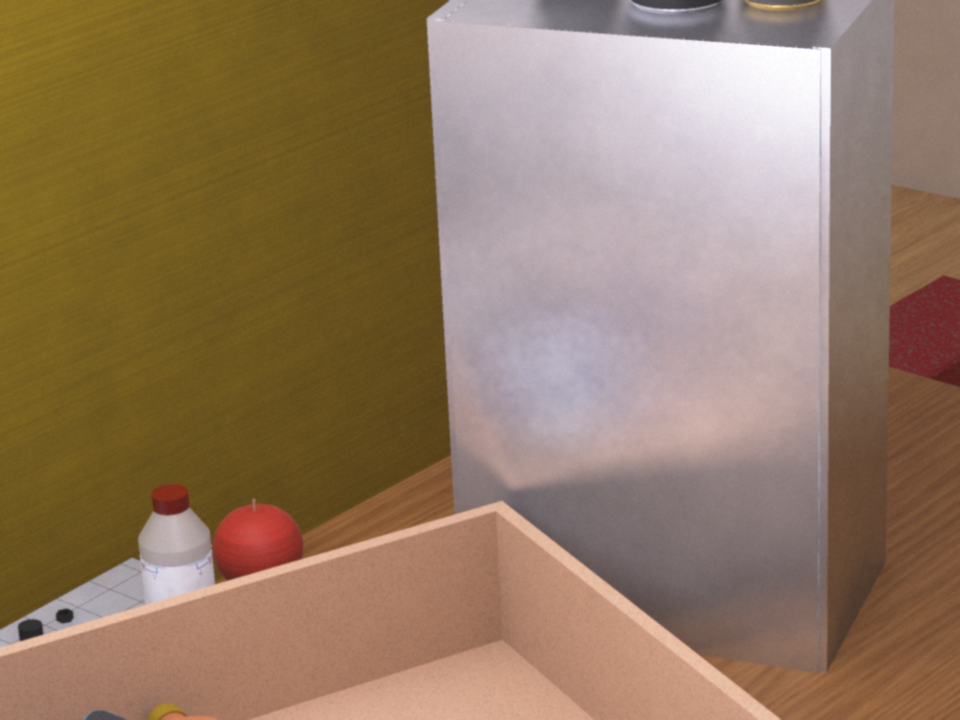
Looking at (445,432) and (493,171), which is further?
(445,432)

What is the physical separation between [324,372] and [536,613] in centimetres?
81.0

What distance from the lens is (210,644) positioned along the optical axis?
2.137m

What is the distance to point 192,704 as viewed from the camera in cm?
214.8

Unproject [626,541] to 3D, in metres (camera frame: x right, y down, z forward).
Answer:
(0.116, 0.143, 2.224)

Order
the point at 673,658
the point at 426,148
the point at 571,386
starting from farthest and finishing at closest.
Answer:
the point at 426,148
the point at 571,386
the point at 673,658

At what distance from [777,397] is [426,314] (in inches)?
38.86

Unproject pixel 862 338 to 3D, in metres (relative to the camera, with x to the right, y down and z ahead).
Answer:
(0.298, -0.016, 2.192)

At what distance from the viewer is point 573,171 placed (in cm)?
210.9

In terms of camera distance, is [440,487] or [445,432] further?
[445,432]

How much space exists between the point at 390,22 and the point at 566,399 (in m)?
0.826

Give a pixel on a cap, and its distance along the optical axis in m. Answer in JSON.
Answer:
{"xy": [30, 629], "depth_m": 2.295}

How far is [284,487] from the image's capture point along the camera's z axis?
9.708 feet

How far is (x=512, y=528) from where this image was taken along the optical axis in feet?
7.234

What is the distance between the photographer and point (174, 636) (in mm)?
2118

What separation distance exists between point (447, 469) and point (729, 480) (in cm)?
45.6

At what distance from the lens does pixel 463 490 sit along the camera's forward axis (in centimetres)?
226.2

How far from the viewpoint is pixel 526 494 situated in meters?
2.242
